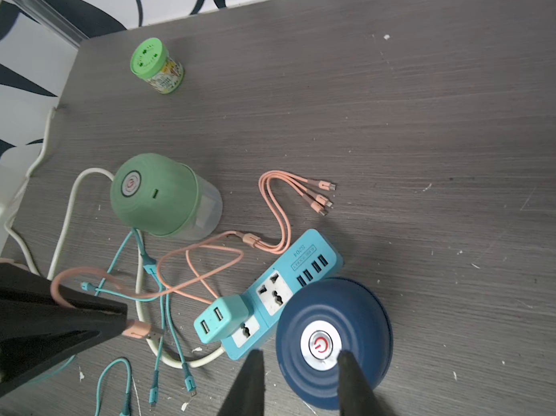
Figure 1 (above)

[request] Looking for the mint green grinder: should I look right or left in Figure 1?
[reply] Left
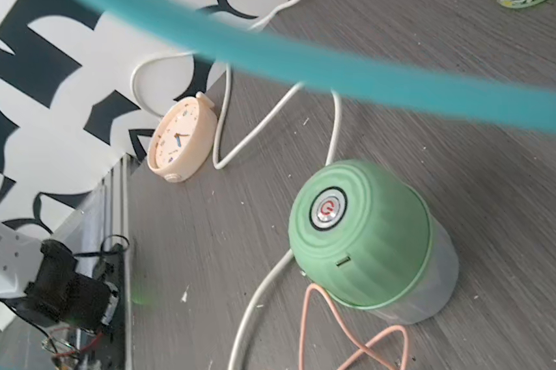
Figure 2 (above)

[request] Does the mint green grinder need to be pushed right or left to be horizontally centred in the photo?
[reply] Left
